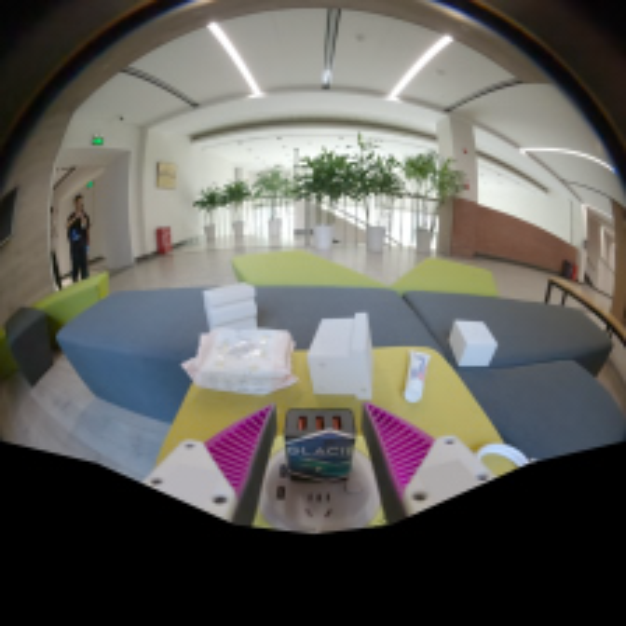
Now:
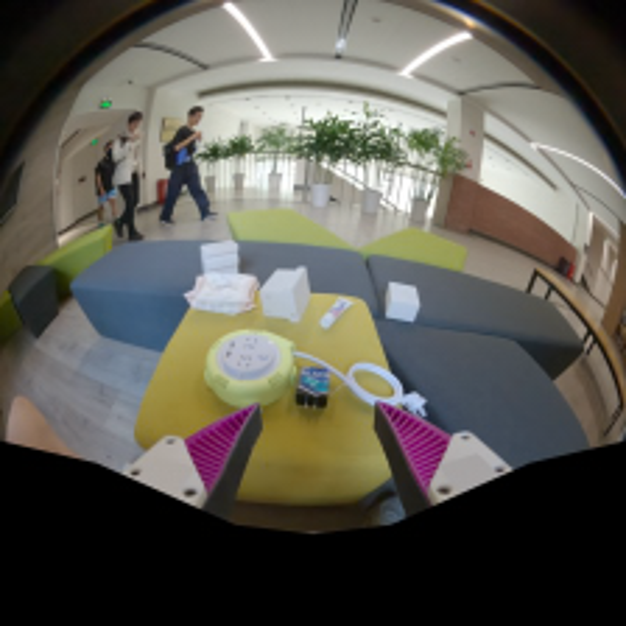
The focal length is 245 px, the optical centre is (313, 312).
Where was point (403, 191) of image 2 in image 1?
[405, 224]
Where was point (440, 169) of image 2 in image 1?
[439, 194]
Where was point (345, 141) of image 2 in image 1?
[343, 177]
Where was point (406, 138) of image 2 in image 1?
[403, 167]
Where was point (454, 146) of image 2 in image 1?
[450, 168]
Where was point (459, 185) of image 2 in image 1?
[460, 209]
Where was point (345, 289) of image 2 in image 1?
[399, 336]
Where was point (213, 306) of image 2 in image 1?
[230, 382]
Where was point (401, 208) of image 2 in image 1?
[404, 242]
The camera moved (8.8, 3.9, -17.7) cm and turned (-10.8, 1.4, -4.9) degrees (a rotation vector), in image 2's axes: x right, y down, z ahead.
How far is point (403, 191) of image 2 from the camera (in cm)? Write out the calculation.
Same point in image 1: (405, 224)
Lens distortion: too large to triangulate
Estimated depth: about 438.1 cm
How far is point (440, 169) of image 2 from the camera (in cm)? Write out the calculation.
Same point in image 1: (439, 194)
Lens distortion: too large to triangulate
Estimated depth: about 332.2 cm
